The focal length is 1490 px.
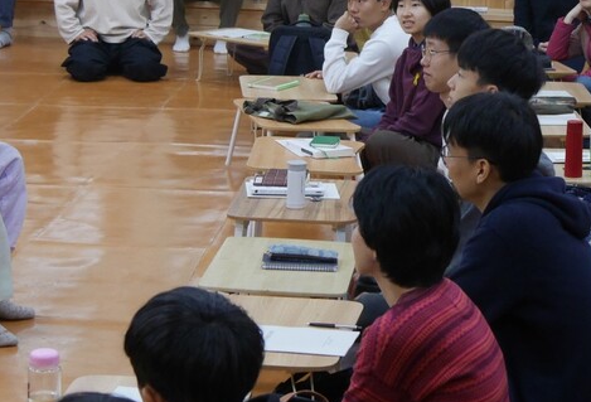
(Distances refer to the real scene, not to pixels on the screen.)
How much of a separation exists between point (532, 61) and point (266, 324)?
4.82ft

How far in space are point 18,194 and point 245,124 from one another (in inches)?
136

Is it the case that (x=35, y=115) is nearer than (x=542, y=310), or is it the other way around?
(x=542, y=310)

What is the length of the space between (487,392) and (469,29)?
250 cm

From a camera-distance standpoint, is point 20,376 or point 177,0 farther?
point 177,0

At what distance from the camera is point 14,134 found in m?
7.65

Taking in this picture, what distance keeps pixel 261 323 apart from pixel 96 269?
208 centimetres

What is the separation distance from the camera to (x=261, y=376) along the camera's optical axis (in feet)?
12.9

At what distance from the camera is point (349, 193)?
4.75 metres

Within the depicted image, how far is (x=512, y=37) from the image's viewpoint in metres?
4.47

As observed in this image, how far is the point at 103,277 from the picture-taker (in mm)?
5261

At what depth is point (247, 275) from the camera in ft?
12.4

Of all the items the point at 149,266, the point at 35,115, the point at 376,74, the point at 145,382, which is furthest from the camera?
the point at 35,115

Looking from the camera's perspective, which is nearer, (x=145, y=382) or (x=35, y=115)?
(x=145, y=382)

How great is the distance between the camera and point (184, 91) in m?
9.12

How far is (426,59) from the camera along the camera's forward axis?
512 cm

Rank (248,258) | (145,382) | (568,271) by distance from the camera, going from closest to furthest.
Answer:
(145,382) → (568,271) → (248,258)

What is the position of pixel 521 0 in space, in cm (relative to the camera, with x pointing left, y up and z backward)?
(-150, 133, -984)

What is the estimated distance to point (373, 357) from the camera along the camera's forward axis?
2.68m

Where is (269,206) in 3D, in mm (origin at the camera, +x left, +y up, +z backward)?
(82, -15, -4588)

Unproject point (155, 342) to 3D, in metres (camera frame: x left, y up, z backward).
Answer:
(0.20, -0.20, -2.16)

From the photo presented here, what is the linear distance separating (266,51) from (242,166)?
2288 mm

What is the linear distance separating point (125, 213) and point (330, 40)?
1219mm
